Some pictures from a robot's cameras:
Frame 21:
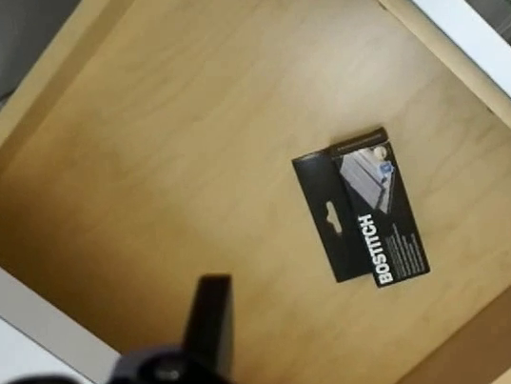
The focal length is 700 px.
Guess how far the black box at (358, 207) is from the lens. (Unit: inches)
19.9

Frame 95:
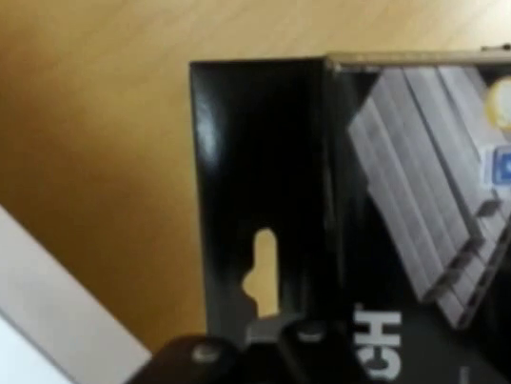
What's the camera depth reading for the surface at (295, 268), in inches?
6.3

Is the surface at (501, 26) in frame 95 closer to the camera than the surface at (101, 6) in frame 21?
Yes.

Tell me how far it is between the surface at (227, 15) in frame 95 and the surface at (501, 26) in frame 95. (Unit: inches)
4.7

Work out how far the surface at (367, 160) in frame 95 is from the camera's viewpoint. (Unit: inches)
5.1

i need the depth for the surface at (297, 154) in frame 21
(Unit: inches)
20.3

